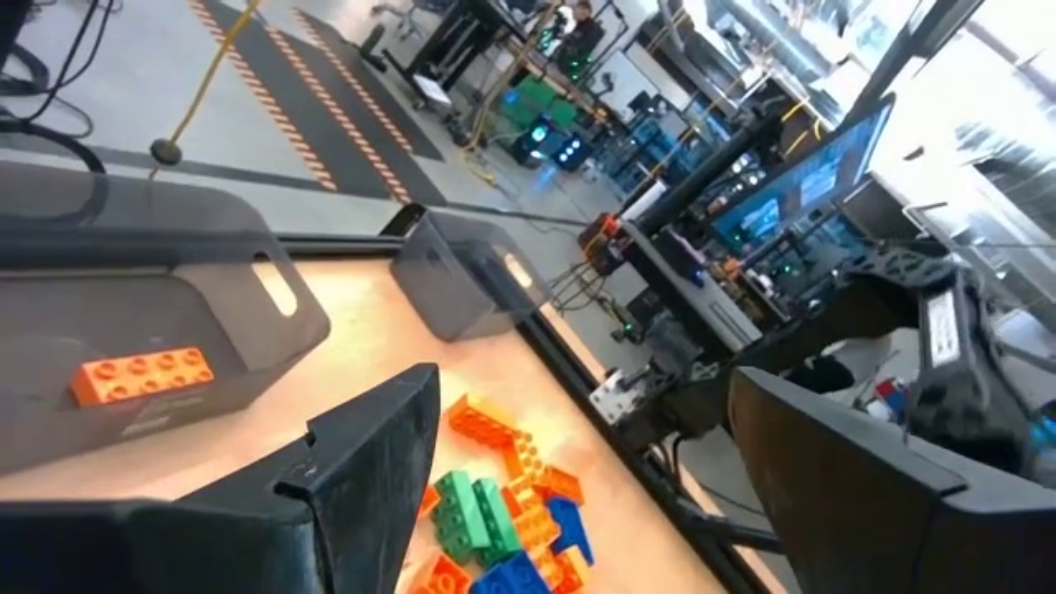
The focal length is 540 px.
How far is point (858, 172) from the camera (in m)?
1.420
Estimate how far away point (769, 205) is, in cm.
130.3
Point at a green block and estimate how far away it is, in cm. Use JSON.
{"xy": [504, 545], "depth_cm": 41.8}
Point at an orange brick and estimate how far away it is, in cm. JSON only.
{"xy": [111, 380], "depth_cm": 30.1}
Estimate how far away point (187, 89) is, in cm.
218.7
